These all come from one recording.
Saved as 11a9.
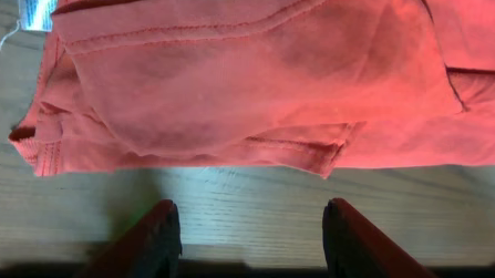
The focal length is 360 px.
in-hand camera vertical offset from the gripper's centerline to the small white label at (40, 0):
3 cm up
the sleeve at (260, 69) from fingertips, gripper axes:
1 cm right, 0 cm up, 10 cm forward
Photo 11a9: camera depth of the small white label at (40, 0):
18 cm
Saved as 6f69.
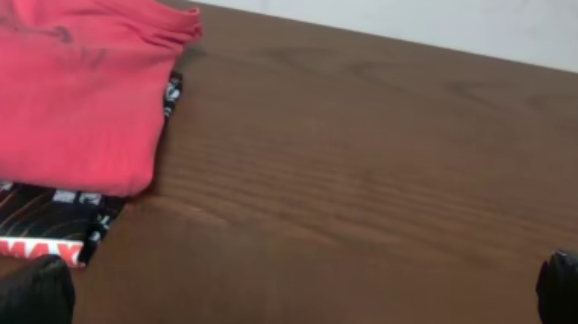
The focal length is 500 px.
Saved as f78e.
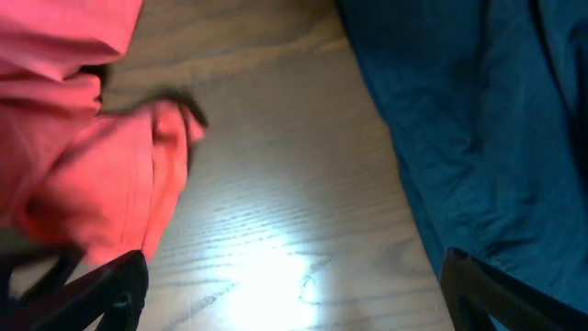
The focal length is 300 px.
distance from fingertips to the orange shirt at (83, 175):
24 cm
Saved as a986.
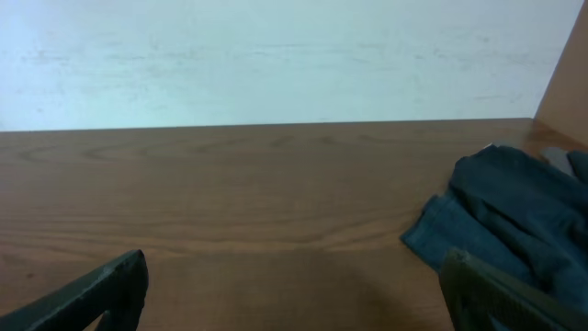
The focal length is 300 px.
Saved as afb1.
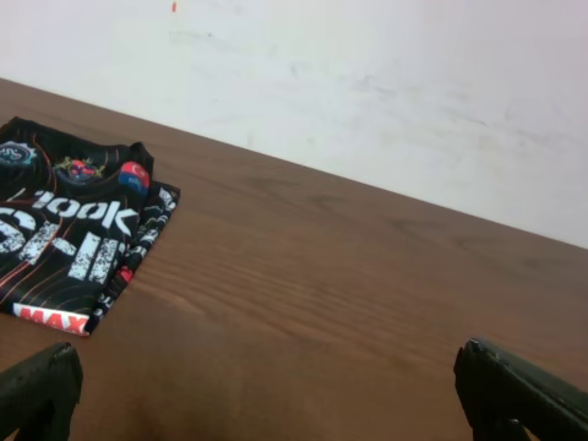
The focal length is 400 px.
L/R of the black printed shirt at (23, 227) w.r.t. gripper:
left
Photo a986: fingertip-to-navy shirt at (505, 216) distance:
30 cm
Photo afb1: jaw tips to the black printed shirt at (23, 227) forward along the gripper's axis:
20 cm
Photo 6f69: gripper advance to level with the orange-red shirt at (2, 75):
21 cm
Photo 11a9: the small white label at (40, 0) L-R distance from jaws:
10 cm left
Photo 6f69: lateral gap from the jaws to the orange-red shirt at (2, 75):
19 cm left
